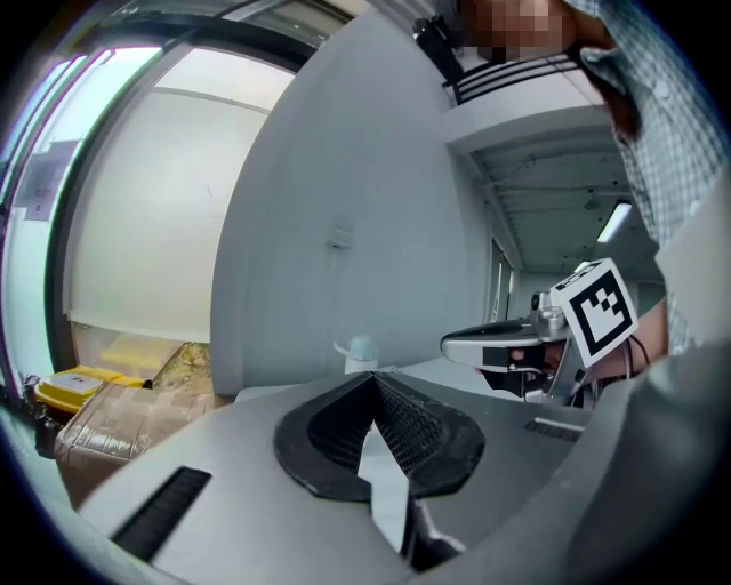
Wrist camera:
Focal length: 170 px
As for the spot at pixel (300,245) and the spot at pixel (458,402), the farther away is the spot at pixel (300,245).
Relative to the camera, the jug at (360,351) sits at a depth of 403 mm.
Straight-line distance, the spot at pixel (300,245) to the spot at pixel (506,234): 3406 mm.
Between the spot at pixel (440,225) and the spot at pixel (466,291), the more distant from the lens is the spot at pixel (466,291).
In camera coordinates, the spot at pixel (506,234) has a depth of 2472 mm.
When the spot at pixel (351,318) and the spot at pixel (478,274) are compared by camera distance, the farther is the spot at pixel (478,274).
